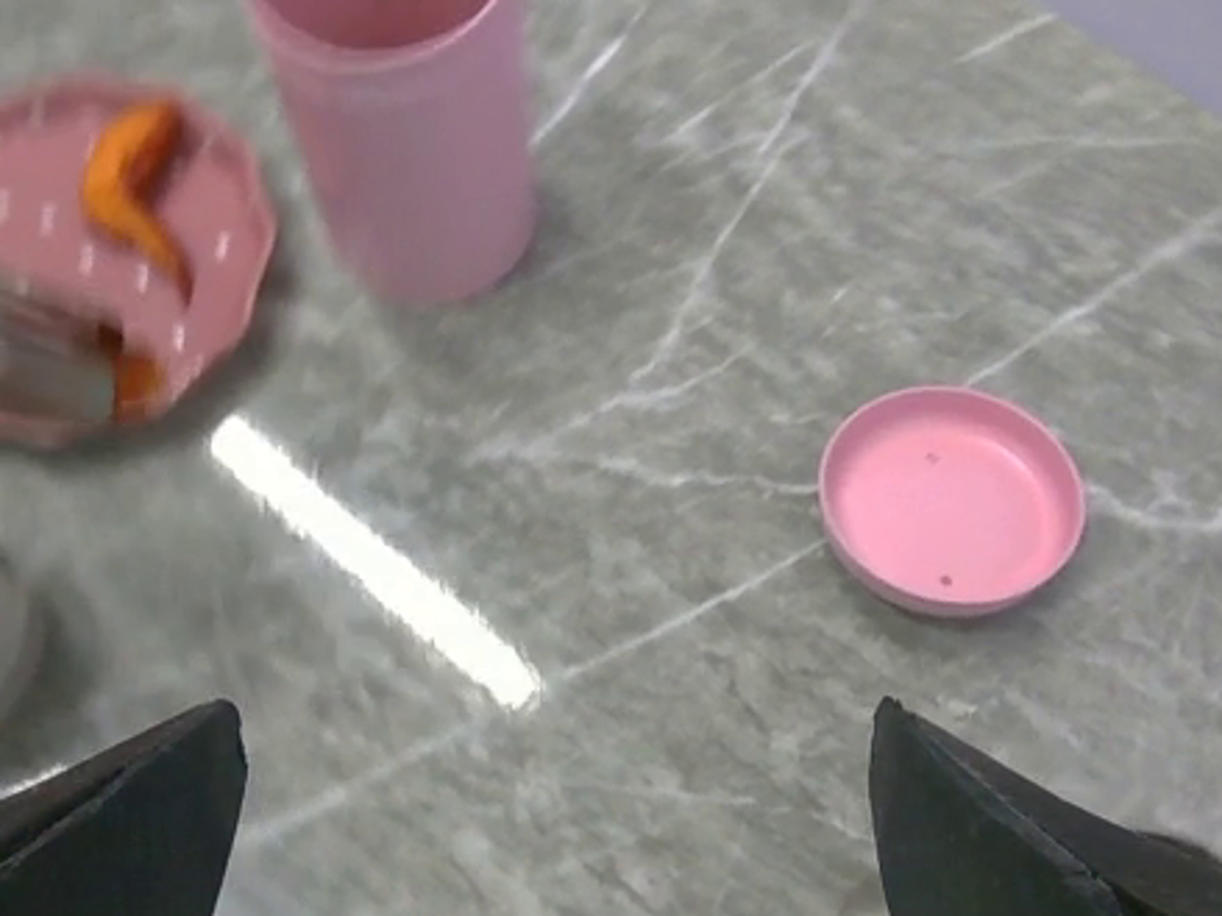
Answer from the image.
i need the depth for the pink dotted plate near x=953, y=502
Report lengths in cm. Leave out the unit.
49.5
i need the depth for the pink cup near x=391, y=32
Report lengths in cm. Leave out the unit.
46.9
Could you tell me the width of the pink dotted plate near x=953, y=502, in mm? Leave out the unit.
111
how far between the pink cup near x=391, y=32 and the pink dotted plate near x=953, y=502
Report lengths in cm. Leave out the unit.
32.2
